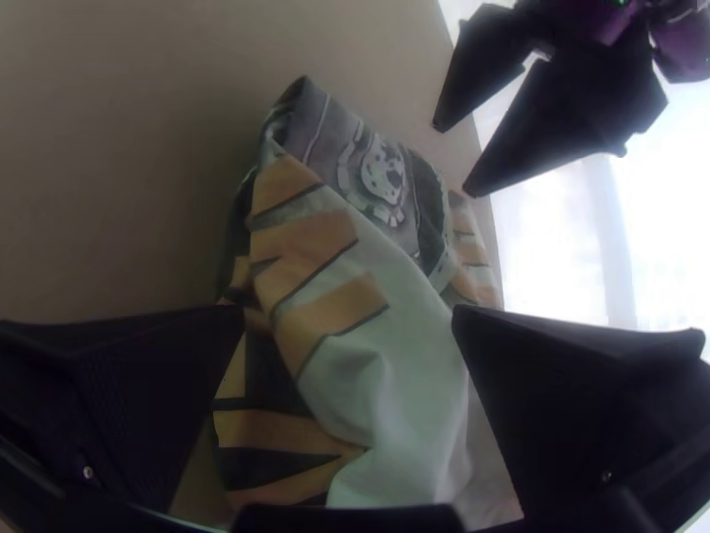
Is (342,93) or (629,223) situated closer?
(342,93)

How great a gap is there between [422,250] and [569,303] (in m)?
0.489

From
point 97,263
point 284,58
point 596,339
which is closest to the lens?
point 596,339

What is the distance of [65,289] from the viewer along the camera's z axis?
98mm

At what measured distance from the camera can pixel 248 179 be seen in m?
0.159

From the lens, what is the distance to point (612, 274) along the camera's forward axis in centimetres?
47.4

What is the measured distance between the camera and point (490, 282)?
0.218 metres

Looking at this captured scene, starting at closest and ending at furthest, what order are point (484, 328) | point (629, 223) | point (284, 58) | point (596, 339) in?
point (596, 339) < point (484, 328) < point (284, 58) < point (629, 223)

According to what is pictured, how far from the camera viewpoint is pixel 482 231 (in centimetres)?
37.0

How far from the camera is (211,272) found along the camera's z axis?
14.8 cm

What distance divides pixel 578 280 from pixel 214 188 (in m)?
0.600

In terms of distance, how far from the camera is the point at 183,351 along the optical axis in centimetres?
7.1

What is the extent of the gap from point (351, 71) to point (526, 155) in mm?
172

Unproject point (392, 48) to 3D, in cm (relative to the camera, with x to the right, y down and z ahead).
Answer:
(4.0, -22.1, 29.4)

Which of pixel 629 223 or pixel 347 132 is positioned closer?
pixel 347 132

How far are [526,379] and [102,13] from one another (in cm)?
23.3

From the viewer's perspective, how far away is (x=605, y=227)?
19.07 inches

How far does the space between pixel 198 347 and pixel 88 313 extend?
0.072 meters

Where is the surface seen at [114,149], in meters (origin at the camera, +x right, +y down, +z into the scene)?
(-0.107, -0.048, 0.116)

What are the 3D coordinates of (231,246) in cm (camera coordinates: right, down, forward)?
(-5.7, -0.9, 15.0)

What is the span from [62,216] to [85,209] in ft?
0.037

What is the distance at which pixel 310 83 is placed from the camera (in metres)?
0.146

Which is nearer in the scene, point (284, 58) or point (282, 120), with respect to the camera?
point (282, 120)
